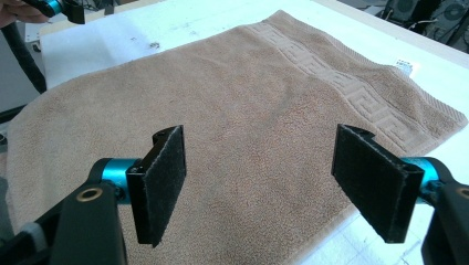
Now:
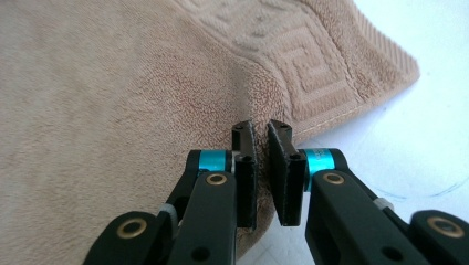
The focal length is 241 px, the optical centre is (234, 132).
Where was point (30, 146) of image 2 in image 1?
[228, 132]
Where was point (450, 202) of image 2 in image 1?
out of view
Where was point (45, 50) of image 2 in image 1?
[225, 83]
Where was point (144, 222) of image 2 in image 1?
on the gripper
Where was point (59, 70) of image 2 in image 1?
[237, 95]
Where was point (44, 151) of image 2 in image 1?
[239, 136]
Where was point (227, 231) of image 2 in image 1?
on the gripper
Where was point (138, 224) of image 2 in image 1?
on the gripper
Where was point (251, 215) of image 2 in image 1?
on the gripper
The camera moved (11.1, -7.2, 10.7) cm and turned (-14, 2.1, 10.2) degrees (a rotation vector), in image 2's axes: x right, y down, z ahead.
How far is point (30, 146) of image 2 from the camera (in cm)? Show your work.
Same point in image 1: (228, 132)
Lens distortion: small
With the camera's turn undone = (228, 132) rotated by (14, -2.1, -10.2) degrees = (214, 74)
Parallax in x = 214 - 30 = 184 px
Pixels from centre = 214 - 234 = -20 px
Depth = (focal length × move right - pixels from centre × move ahead) / parallax = (241 × 11.1 - (-20) × 10.7) / 184 = (2675.1 - (-214)) / 184 = 2889.1 / 184 = 15.7 cm
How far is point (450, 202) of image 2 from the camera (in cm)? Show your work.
Same point in image 1: out of view, so can't triangulate
Depth ≈ 11.3 cm
